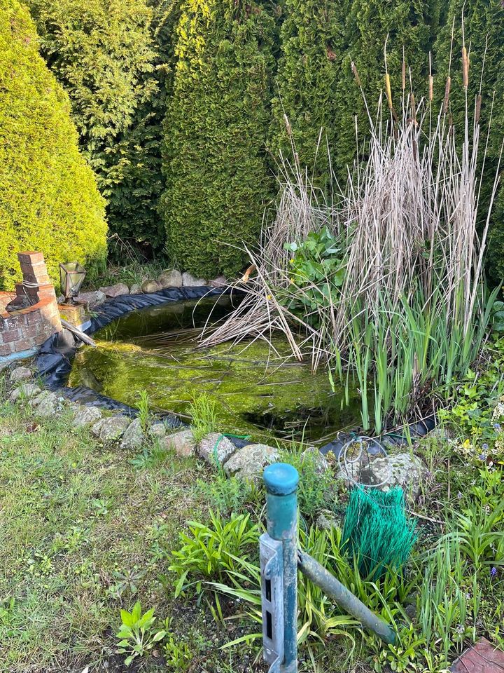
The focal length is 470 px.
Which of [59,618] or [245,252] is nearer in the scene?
[59,618]

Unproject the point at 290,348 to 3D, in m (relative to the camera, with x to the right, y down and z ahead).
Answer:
(0.25, 0.08, 3.06)

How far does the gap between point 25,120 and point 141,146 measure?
1.44 meters

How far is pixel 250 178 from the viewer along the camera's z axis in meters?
4.26

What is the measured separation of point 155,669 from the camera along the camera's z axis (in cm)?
123

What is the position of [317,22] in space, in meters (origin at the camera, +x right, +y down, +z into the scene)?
(0.51, -2.43, 3.62)

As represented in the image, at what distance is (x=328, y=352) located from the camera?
2615 millimetres

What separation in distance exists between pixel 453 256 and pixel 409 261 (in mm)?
207

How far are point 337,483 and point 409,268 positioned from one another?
1.18 meters

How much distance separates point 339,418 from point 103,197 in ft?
11.1

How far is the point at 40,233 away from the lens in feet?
12.0

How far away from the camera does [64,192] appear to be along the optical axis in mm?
3766

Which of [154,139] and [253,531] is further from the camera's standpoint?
[154,139]

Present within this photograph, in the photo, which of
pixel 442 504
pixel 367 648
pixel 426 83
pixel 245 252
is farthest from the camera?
pixel 245 252

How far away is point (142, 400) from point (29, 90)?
2.71m

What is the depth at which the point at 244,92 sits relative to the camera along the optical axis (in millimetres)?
4078

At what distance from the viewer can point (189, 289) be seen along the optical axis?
4.51 m

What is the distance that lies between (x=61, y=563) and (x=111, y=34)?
171 inches

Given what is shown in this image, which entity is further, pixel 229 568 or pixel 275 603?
pixel 229 568

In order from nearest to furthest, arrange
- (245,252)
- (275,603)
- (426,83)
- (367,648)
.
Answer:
(275,603)
(367,648)
(426,83)
(245,252)

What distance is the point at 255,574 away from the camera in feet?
4.31

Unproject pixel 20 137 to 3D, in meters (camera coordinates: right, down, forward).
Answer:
(-1.71, -1.47, 3.45)

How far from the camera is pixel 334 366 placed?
2.74m
